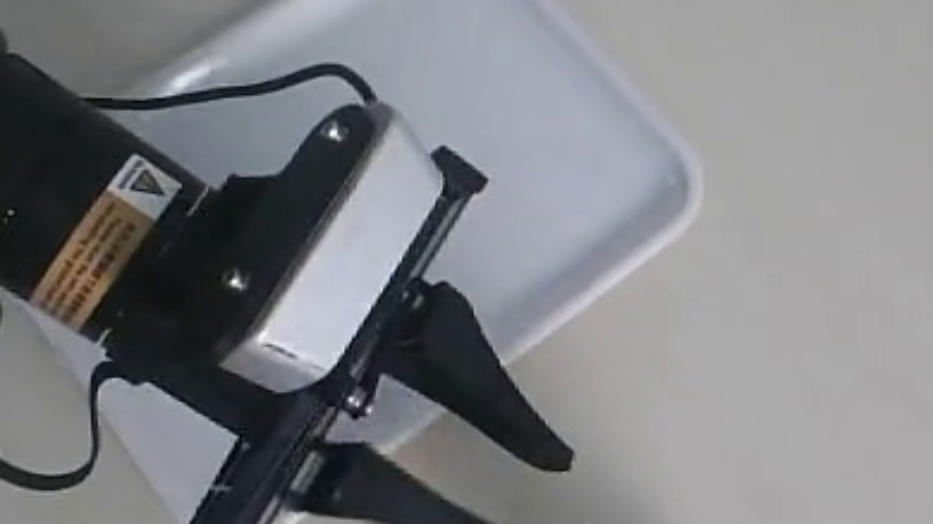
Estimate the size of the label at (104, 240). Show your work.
Actual size ≈ 4.6 cm
Opposite edges: (52, 315), (156, 169)
Size in pixels = √((156 − 52)² + (315 − 169)²) = 179 px
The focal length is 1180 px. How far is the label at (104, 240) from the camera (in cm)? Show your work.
Distance from the camera = focal length × actual size ÷ size in pixels = 1180 × 4.6 ÷ 179 = 30.3 cm
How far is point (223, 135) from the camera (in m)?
0.508
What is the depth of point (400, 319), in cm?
31.6
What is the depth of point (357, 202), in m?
0.285
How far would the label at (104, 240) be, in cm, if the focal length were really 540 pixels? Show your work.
Distance from the camera = focal length × actual size ÷ size in pixels = 540 × 4.6 ÷ 179 = 13.9 cm
